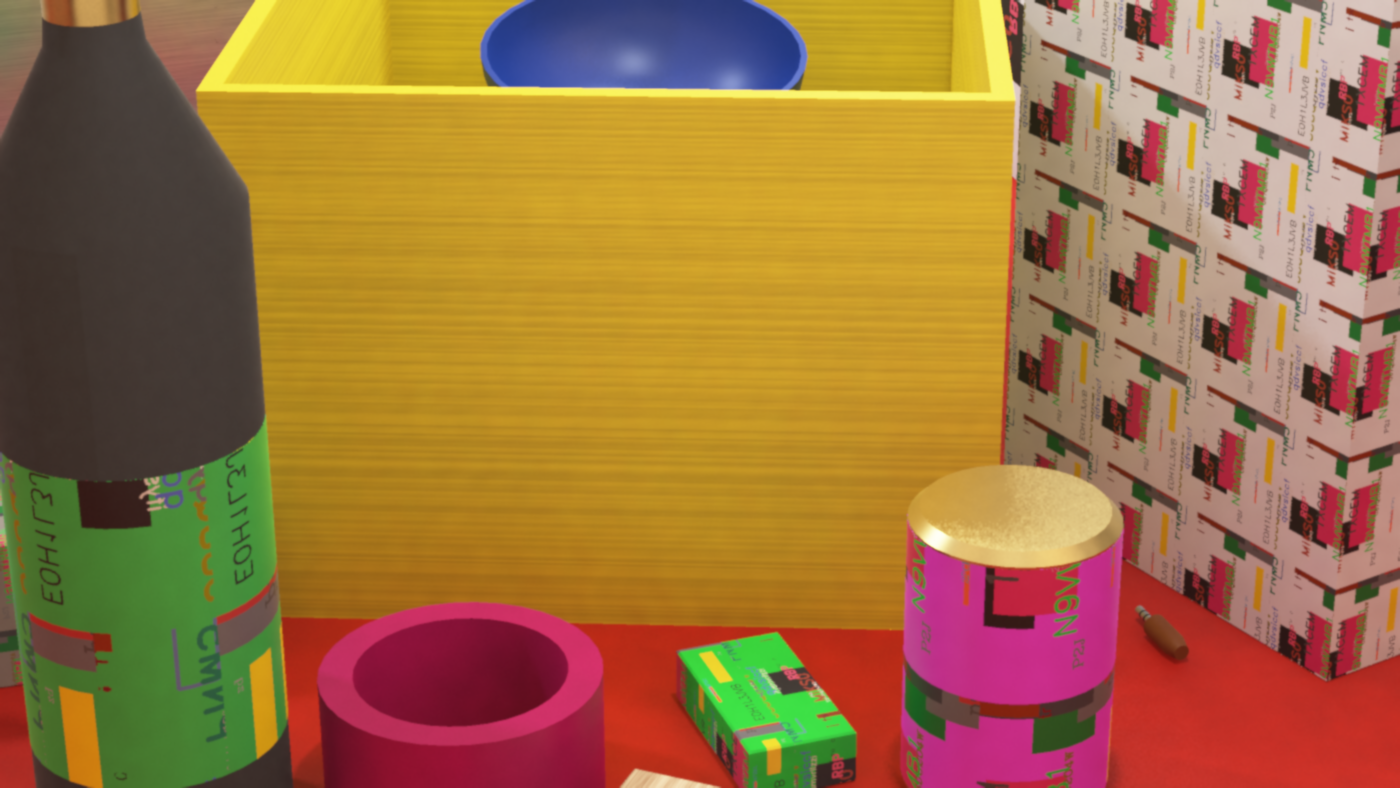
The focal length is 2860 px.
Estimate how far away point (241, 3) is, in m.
1.637
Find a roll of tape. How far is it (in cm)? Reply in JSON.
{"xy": [463, 688], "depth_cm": 105.5}
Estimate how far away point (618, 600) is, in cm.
113.2
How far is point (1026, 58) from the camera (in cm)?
116.2
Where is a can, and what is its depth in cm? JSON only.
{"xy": [1010, 631], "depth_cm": 96.3}
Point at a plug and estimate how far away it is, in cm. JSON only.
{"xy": [1163, 634], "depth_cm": 111.0}
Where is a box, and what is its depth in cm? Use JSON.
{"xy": [765, 714], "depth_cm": 103.2}
